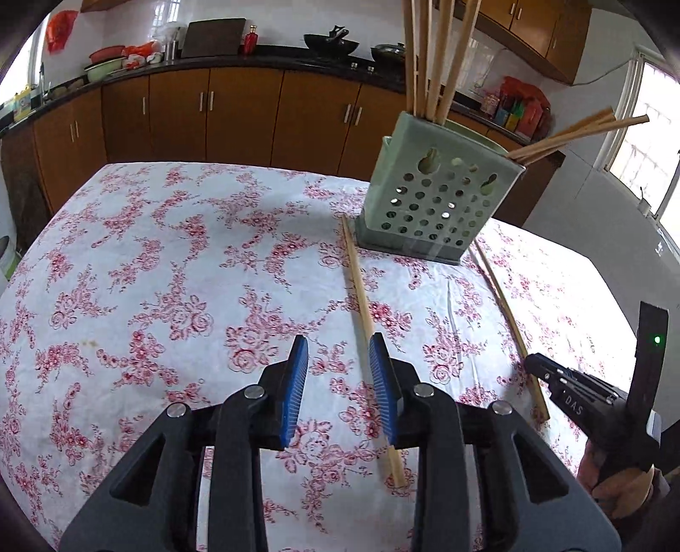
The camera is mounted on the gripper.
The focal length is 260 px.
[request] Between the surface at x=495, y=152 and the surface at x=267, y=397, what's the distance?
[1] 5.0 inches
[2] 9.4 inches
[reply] 2
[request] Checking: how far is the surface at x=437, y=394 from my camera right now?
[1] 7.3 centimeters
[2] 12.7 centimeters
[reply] 1
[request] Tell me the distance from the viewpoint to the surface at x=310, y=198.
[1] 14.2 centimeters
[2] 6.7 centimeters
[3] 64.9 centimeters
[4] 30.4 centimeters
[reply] 4
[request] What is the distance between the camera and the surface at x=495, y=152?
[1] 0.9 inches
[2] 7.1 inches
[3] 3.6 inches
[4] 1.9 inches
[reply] 2
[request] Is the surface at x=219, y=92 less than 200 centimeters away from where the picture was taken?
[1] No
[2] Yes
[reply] 2
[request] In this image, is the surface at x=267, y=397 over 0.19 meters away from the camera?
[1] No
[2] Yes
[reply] 1
